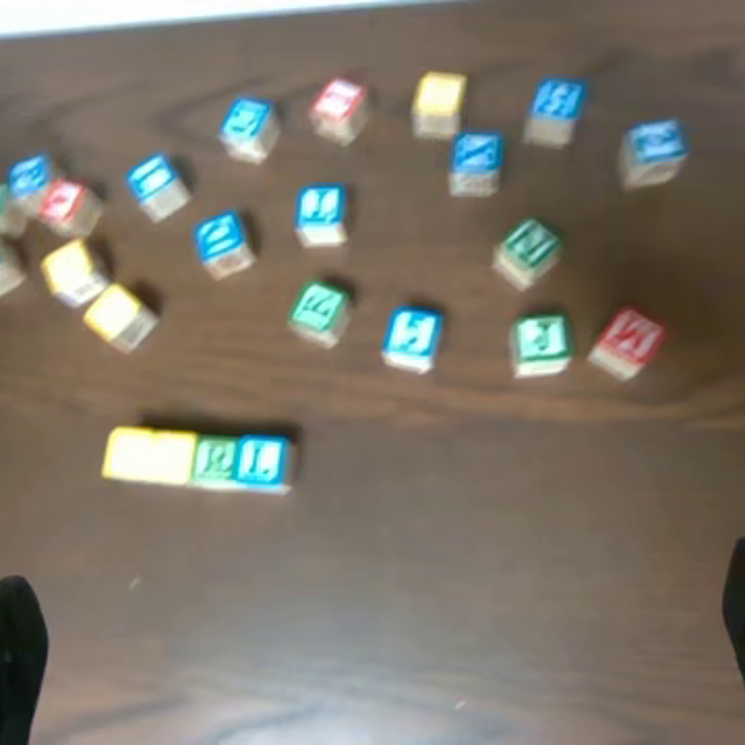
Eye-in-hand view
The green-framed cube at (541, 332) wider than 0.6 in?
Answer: Yes.
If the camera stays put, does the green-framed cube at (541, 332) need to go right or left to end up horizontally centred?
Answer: Left.
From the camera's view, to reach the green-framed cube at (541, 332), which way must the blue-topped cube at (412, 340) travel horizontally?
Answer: Right.
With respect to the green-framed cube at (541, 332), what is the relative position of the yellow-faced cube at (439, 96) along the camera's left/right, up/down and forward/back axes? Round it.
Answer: Left 2 in, up 7 in, forward 2 in.
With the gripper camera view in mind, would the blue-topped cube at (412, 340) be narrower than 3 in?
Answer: Yes.
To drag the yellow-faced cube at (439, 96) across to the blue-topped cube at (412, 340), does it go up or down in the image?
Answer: Down.
